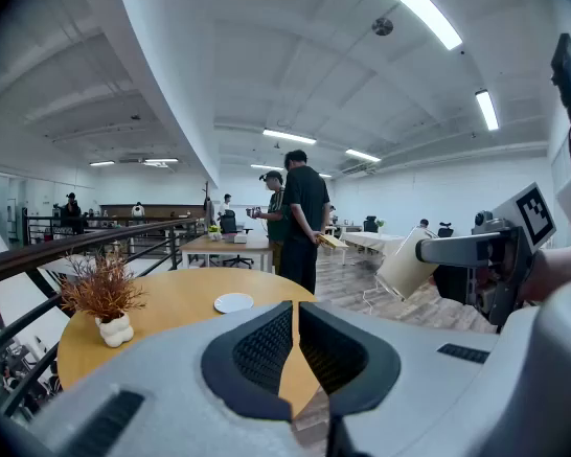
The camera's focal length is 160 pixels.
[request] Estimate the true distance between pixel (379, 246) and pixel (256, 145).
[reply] 15.7 ft.
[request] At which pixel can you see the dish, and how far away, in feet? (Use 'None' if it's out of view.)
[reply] (234, 302), 1.9 ft
